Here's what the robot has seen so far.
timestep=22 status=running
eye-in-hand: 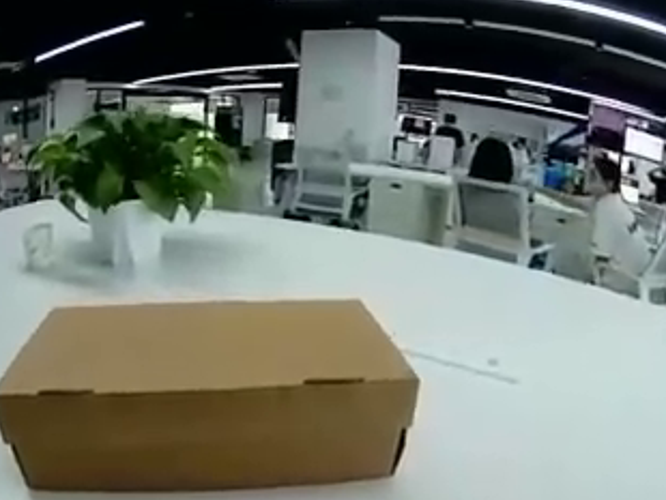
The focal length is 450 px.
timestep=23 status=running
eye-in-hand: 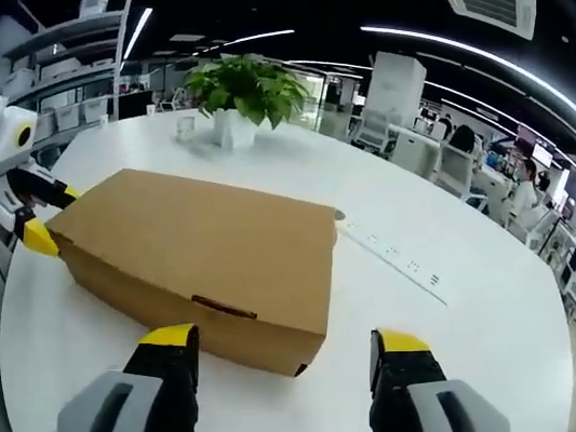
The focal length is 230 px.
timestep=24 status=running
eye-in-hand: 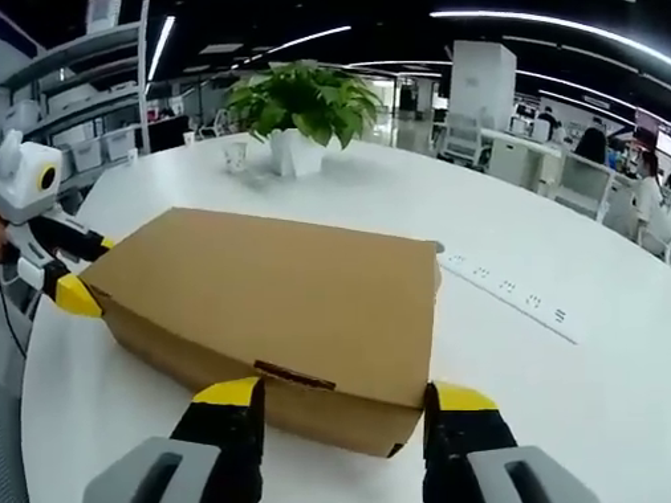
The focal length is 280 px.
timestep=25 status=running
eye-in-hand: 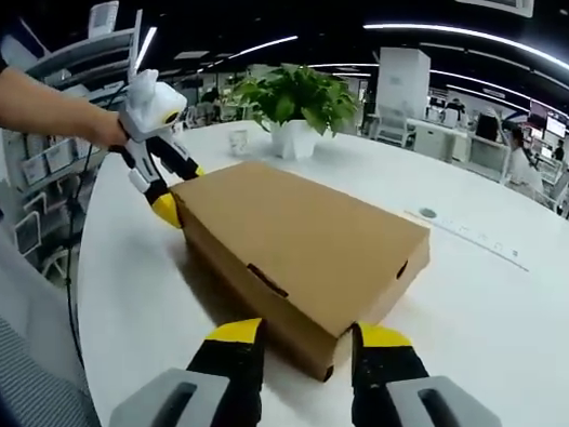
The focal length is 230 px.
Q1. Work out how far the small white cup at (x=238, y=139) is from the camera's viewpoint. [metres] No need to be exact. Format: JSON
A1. {"estimate_m": 0.7}

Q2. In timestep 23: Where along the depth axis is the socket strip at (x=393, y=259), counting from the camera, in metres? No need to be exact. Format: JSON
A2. {"estimate_m": 0.3}

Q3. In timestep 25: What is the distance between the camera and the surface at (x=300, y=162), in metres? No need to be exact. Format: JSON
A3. {"estimate_m": 0.7}

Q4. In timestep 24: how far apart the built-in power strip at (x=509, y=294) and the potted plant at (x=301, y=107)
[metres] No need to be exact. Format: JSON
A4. {"estimate_m": 0.6}

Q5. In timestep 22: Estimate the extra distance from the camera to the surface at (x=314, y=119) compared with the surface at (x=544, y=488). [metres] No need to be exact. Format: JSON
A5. {"estimate_m": 5.1}

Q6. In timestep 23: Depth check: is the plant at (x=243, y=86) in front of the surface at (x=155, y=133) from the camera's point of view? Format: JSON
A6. {"estimate": true}

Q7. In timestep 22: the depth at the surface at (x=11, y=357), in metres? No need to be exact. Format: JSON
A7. {"estimate_m": 0.4}

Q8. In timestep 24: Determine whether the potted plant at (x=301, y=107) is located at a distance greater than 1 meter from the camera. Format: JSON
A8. {"estimate": false}

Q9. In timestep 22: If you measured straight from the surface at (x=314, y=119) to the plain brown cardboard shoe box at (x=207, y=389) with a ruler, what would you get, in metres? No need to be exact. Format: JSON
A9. {"estimate_m": 5.4}

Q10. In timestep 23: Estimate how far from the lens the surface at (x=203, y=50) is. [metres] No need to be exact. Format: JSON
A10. {"estimate_m": 5.0}

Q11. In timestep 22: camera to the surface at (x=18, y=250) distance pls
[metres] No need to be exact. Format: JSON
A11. {"estimate_m": 0.9}

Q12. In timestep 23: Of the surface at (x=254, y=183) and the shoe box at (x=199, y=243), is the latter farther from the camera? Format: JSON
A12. {"estimate": false}

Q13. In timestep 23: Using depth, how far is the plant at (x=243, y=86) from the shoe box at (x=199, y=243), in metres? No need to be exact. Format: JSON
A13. {"estimate_m": 0.6}

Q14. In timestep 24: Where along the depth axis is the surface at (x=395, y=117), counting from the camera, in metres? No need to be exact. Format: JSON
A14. {"estimate_m": 5.4}

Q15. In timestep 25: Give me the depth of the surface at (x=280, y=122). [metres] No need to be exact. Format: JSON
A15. {"estimate_m": 0.5}

